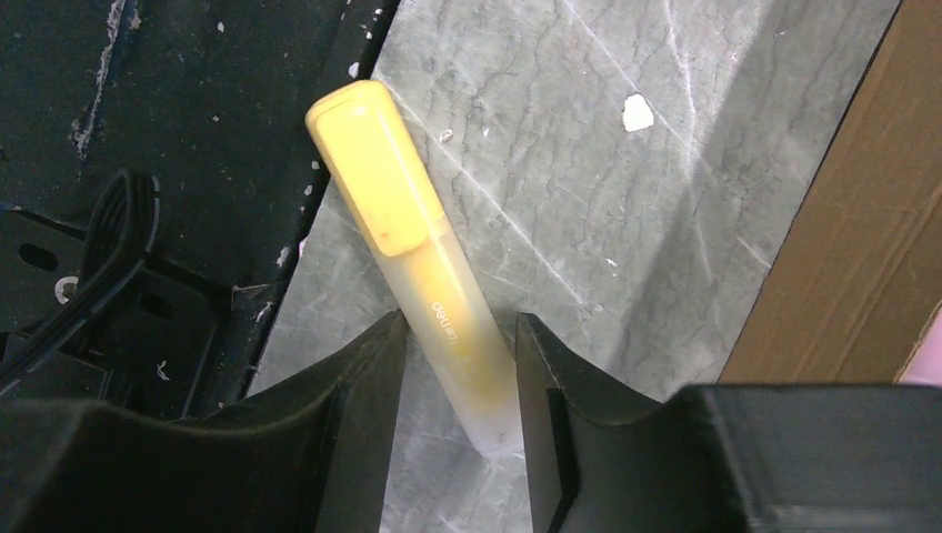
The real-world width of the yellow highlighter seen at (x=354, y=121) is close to 23 millimetres.
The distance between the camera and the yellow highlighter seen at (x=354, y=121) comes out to 124 millimetres.
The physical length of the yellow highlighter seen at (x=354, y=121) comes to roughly 120 millimetres.
